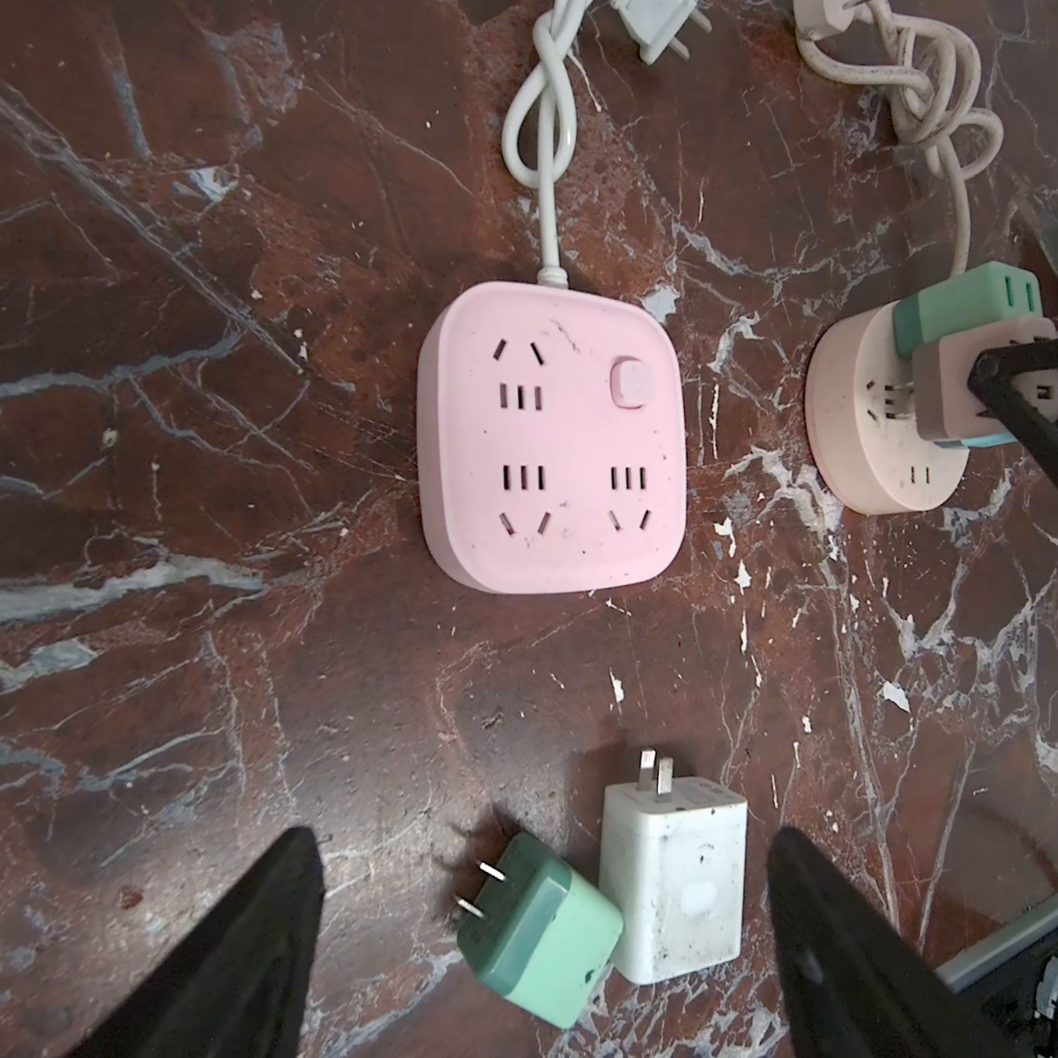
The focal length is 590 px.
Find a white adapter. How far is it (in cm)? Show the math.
Position in the image: (674, 824)
Opposite edges: (600, 865), (743, 871)
Apparent size = √((743 − 600)² + (871 − 865)²) = 143 px
True size ≈ 5.6 cm
Distance from the camera = focal length × true size ÷ apparent size = 590 × 5.6 ÷ 143 = 23.1 cm
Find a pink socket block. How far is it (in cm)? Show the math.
Position in the image: (551, 394)
Opposite edges: (552, 288), (552, 592)
Apparent size = 592 − 288 = 304 px
True size ≈ 9.7 cm
Distance from the camera = focal length × true size ÷ apparent size = 590 × 9.7 ÷ 304 = 18.8 cm
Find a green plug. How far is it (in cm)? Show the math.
Position in the image: (540, 935)
Opposite edges: (480, 893), (605, 971)
Apparent size = √((605 − 480)² + (971 − 893)²) = 147 px
True size ≈ 5.1 cm
Distance from the camera = focal length × true size ÷ apparent size = 590 × 5.1 ÷ 147 = 20.5 cm
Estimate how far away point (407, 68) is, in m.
0.213
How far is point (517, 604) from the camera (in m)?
0.228
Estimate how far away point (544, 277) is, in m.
0.215
